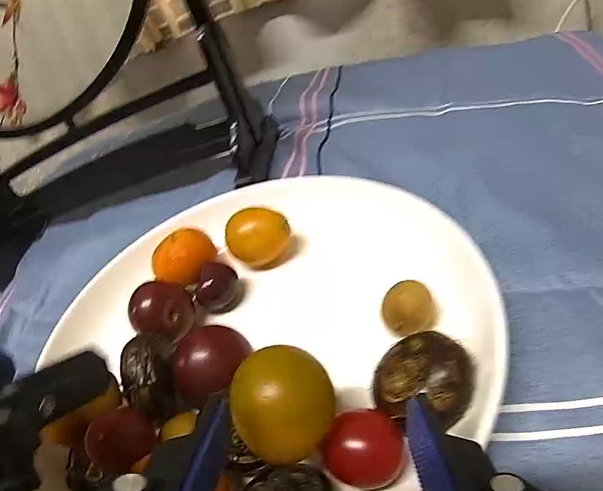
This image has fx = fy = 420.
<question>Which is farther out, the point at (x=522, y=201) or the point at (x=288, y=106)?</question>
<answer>the point at (x=288, y=106)</answer>
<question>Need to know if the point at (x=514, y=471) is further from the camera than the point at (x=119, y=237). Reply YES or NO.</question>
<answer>NO</answer>
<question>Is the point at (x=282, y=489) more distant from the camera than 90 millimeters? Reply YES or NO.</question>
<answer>YES</answer>
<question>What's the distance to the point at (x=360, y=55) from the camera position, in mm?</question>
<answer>949 millimeters</answer>
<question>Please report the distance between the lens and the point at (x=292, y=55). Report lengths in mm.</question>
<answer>969 millimeters</answer>
